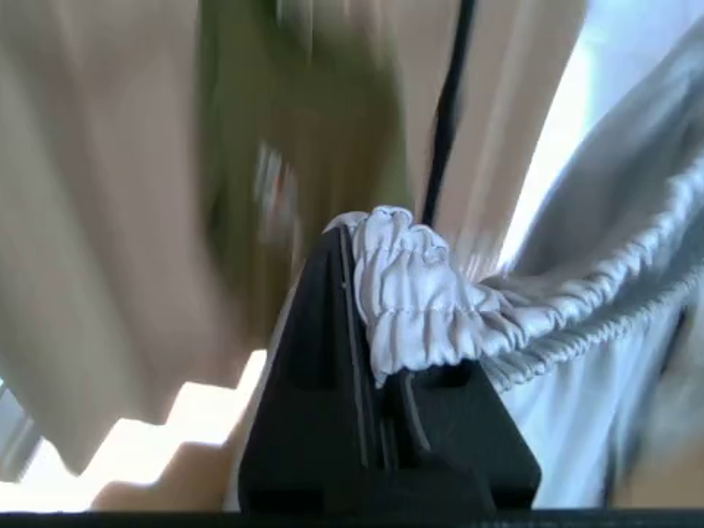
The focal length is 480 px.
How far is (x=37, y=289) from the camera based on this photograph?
2.296 feet

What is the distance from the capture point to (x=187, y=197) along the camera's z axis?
2.483 ft

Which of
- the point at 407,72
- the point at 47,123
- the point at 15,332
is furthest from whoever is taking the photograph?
the point at 407,72

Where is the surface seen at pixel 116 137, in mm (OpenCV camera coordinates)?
(-330, -178, 648)

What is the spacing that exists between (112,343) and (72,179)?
1.073 feet

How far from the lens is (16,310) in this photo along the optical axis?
69.3 cm

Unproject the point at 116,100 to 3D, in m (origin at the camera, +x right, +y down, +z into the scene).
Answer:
(-0.316, -0.220, 0.620)

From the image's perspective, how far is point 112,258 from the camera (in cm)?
72.7

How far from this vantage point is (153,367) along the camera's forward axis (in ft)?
3.02

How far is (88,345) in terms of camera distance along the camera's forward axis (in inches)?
31.40

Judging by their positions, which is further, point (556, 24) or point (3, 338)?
point (556, 24)

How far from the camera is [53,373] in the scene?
791mm

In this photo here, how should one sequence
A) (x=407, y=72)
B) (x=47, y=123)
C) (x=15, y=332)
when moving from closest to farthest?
(x=47, y=123) < (x=15, y=332) < (x=407, y=72)

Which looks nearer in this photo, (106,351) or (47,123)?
(47,123)

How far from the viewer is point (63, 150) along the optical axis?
593 mm

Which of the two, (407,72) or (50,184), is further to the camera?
(407,72)

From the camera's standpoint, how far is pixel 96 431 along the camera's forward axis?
926mm

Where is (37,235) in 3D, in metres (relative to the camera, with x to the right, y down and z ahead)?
(-0.444, -0.040, 0.642)

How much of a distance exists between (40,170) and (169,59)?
0.728 feet

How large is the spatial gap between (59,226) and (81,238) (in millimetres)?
34

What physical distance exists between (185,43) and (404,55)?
15.70 inches

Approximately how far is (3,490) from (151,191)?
65.3 cm

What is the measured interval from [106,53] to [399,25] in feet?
1.55
